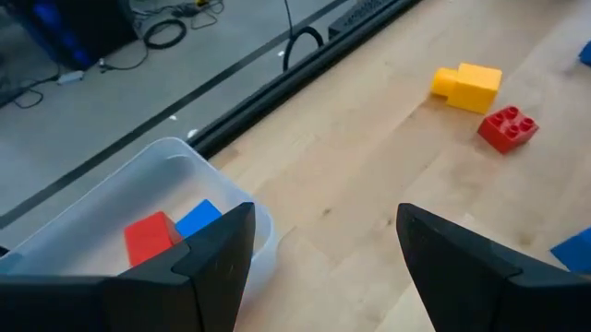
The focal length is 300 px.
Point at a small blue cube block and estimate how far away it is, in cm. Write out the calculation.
Pixel: (204, 213)
Opposite edges: (179, 232), (213, 207)
Size in the image = √((213 - 179)² + (232 - 207)²) = 42 px
Actual size ≈ 3.0 cm
Distance from the camera = focal length × actual size / size in the image = 300 × 3.0 / 42 = 21.4 cm
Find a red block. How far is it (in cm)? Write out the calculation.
Pixel: (508, 128)
Opposite edges: (493, 145), (521, 112)
Size in the image = √((521 - 493)² + (145 - 112)²) = 43 px
Actual size ≈ 3.8 cm
Distance from the camera = focal length × actual size / size in the image = 300 × 3.8 / 43 = 26.5 cm
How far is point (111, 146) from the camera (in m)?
1.506
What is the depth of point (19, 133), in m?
1.633
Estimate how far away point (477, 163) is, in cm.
26.5
